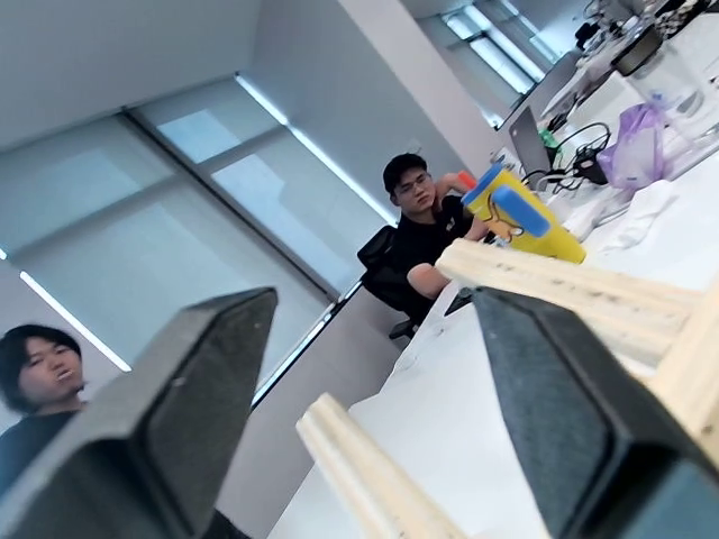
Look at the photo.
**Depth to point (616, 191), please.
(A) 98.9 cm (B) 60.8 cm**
B

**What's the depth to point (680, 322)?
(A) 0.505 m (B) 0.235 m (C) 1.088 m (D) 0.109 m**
D

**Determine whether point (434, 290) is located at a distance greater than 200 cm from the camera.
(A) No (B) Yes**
A

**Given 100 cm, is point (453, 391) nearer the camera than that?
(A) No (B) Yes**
B

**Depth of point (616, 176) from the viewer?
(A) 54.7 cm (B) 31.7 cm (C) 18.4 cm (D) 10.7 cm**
A

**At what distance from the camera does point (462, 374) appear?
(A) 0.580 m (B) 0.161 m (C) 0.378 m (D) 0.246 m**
A

